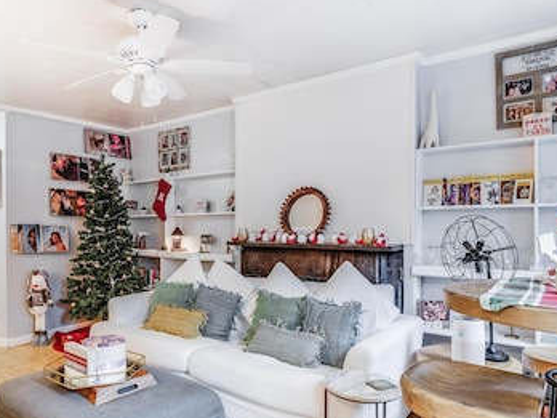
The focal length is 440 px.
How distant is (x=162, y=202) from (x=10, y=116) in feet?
6.23

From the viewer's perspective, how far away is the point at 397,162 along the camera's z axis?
144 inches

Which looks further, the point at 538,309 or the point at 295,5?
the point at 295,5

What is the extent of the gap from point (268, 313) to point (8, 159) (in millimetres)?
3474

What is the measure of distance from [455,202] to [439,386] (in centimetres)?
242

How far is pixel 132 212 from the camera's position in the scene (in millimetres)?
5619

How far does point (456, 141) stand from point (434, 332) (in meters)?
1.50

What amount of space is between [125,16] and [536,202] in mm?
2972

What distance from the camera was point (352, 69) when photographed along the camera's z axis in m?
3.85

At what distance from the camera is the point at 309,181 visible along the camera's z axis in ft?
13.5

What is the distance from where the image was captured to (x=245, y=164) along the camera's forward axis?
4504 mm

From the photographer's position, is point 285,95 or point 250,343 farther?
point 285,95

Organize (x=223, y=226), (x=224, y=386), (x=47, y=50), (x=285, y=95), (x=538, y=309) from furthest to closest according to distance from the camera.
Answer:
(x=223, y=226) > (x=285, y=95) > (x=47, y=50) > (x=224, y=386) > (x=538, y=309)

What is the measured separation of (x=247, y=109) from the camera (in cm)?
451

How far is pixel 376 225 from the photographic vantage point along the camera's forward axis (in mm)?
3733

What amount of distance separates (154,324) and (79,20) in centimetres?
212

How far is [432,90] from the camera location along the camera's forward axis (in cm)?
374

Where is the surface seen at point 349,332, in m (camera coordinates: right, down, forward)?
(0.41, 0.75, 2.64)

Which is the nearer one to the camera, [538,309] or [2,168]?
[538,309]

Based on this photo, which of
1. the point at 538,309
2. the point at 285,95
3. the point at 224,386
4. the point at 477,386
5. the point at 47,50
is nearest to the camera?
the point at 538,309

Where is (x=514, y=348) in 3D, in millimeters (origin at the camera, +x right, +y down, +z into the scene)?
(1656, 1003, 3254)

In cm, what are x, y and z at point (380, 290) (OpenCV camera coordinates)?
(69, 58, 314)

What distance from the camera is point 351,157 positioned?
3.90 m
